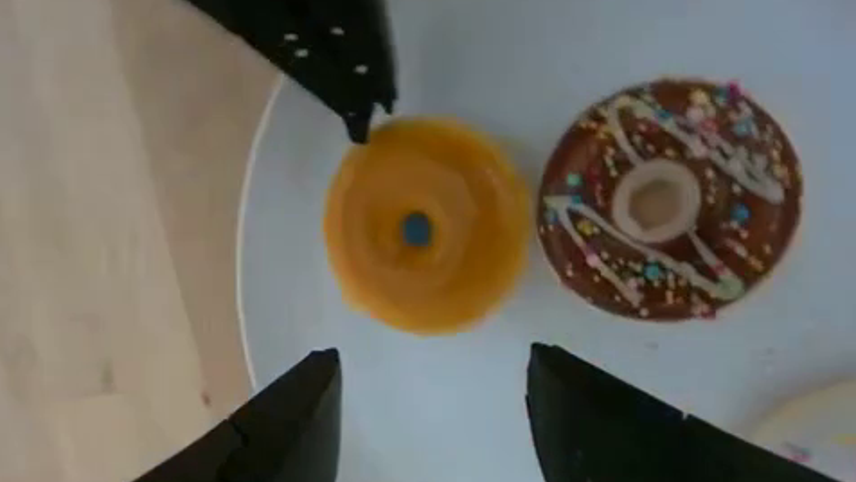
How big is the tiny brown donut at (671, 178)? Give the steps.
Real span ≈ 4.4 cm
Edges: (663, 319), (677, 80)
Apparent span = √((677 − 663)² + (319 − 80)²) = 239 px
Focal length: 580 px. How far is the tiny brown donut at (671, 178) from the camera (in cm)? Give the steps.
Depth = focal length × real span ÷ apparent span = 580 × 4.4 ÷ 239 = 10.7 cm
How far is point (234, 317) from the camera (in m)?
0.189
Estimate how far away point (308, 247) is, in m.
0.161
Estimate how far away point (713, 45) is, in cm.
11.5
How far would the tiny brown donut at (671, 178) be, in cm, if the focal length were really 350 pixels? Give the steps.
Depth = focal length × real span ÷ apparent span = 350 × 4.4 ÷ 239 = 6.4 cm
